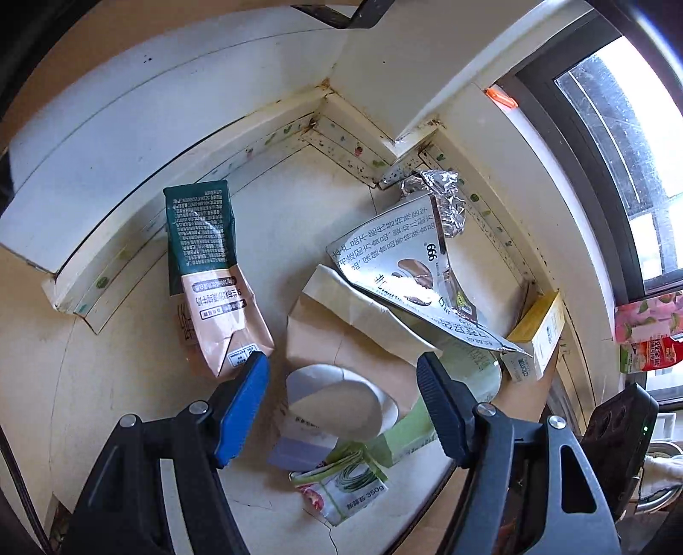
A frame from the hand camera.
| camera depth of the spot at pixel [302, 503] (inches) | 5.9 |
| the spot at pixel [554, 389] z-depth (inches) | 13.0 |
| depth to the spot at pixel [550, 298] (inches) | 10.5 |
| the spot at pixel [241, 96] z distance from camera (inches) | 5.2 |
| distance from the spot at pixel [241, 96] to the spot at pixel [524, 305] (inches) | 15.1 |
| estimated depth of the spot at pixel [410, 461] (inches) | 7.5 |
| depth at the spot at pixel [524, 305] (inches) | 11.5 |
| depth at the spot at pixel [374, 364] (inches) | 5.3 |
